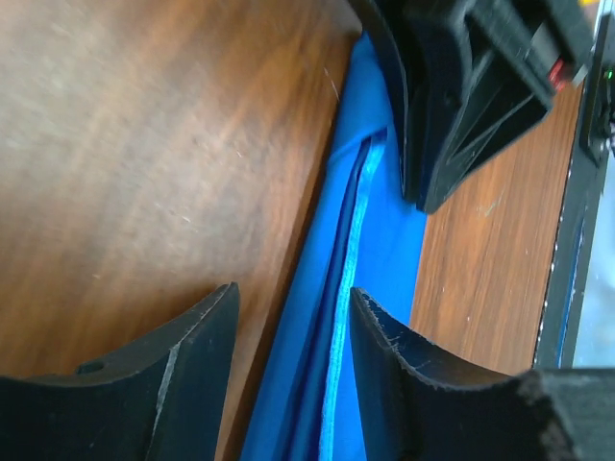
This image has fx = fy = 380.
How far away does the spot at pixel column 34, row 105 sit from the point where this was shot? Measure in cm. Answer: 11.2 cm
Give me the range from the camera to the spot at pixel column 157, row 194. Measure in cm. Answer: 13.6 cm
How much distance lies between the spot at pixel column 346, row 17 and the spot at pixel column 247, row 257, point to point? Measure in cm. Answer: 13.6 cm
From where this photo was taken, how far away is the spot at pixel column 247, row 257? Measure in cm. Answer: 16.2 cm
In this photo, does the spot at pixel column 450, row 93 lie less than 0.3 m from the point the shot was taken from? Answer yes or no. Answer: yes
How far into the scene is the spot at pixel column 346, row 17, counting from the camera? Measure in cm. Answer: 19.4 cm
